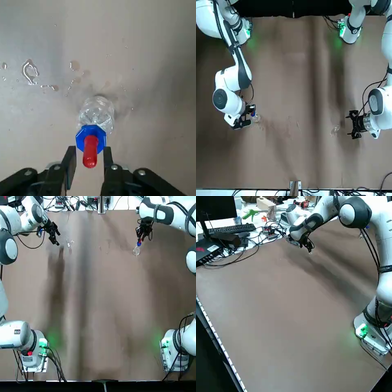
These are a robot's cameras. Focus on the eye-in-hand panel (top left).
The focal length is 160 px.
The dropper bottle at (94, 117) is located 3 inches from the end effector's fingertips.
